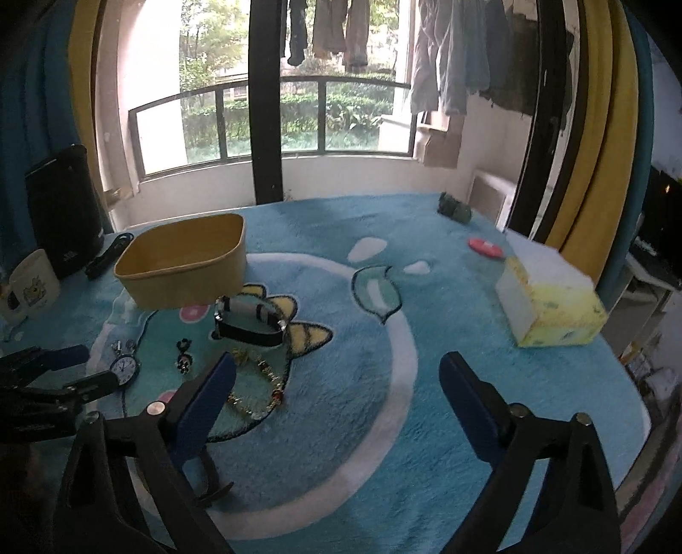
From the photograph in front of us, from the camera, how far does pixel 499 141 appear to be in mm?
1669

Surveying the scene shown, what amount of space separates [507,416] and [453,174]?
2.214 meters

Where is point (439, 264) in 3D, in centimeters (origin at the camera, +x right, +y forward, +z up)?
(12.2, 30.1, 2.2)

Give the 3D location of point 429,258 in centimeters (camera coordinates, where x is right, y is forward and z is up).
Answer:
(11.3, 31.4, 3.1)

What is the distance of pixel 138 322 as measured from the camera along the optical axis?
22.1cm

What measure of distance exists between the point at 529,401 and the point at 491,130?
226.3 centimetres

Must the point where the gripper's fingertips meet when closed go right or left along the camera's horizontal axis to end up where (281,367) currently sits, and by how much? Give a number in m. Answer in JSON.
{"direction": "left", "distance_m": 0.047}

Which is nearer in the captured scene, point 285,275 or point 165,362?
point 165,362

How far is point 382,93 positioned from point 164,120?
1.611 m

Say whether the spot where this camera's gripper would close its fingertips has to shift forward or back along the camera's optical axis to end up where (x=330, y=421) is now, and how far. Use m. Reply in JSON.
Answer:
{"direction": "forward", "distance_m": 0.033}

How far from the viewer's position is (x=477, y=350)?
8.02 inches

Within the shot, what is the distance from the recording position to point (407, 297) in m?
0.259

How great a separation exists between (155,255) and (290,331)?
0.229 m

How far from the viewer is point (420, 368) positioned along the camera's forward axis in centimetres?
19.5

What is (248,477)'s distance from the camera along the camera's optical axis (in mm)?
127

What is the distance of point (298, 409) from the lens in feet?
0.557

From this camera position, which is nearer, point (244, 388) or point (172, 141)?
point (244, 388)

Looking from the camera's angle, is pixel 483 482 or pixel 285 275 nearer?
pixel 483 482

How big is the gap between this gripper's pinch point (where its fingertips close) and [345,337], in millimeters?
93

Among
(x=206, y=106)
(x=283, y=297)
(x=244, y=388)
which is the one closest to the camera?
(x=244, y=388)

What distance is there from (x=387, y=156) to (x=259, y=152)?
1.548 m

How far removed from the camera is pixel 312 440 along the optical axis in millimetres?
151

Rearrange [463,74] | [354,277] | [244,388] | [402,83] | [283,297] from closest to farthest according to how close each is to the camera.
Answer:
[244,388] → [283,297] → [354,277] → [463,74] → [402,83]

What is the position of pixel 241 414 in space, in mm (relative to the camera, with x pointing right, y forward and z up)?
(-71, 163, -95)

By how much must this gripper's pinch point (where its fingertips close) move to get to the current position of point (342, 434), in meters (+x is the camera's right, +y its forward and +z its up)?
(0.001, 0.026, -0.065)

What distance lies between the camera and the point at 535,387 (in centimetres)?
16.6

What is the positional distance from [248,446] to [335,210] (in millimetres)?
362
